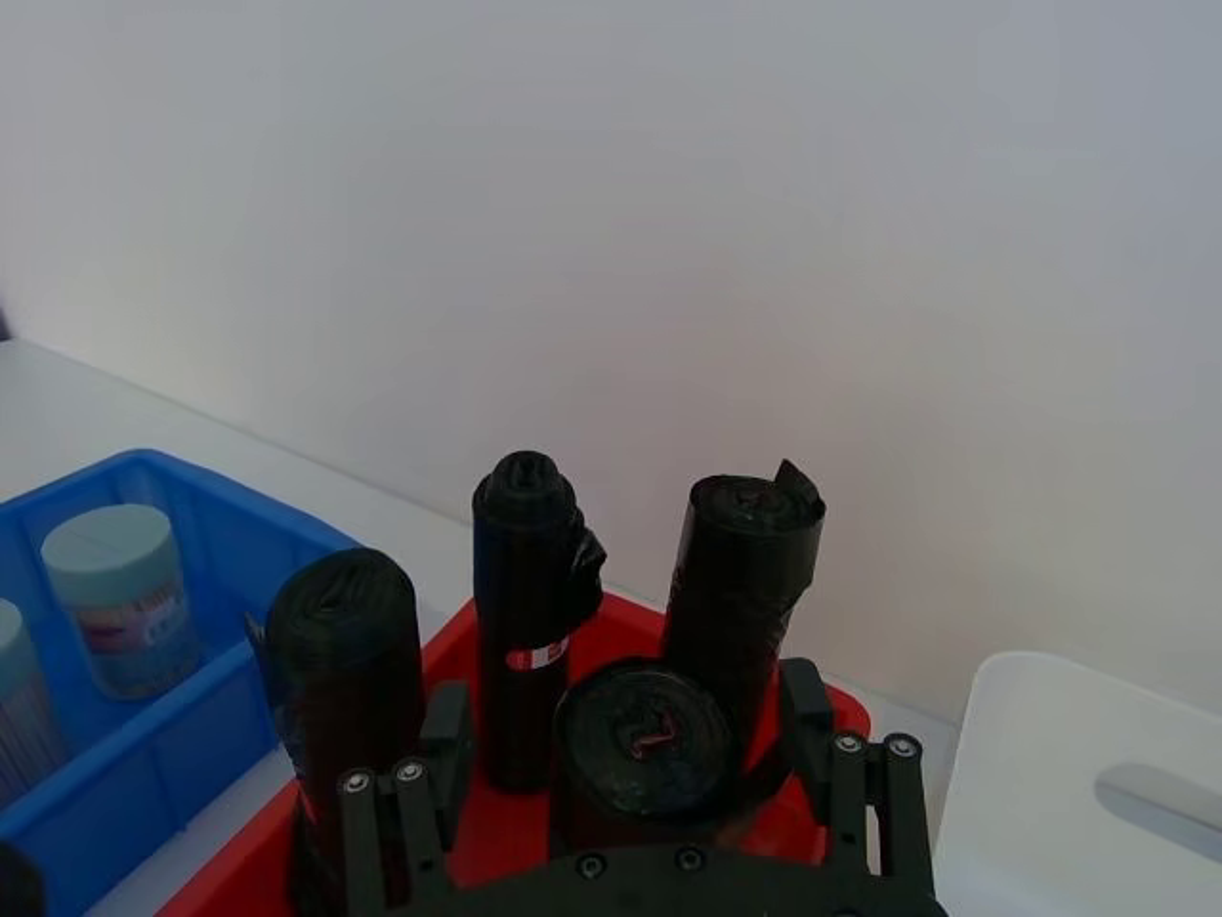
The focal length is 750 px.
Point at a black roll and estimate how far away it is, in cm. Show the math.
Pixel: (745, 568)
Edges: (673, 585), (791, 609)
Size in pixels = sqrt((791 - 673)^2 + (609 - 585)^2) = 120 px
Real size: about 4.2 cm
Depth = focal length * real size / size in pixels = 750 * 4.2 / 120 = 26.2 cm
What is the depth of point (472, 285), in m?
0.42
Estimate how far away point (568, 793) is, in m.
0.17
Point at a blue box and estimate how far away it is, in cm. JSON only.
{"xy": [155, 759], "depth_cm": 27.6}
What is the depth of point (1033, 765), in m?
0.30
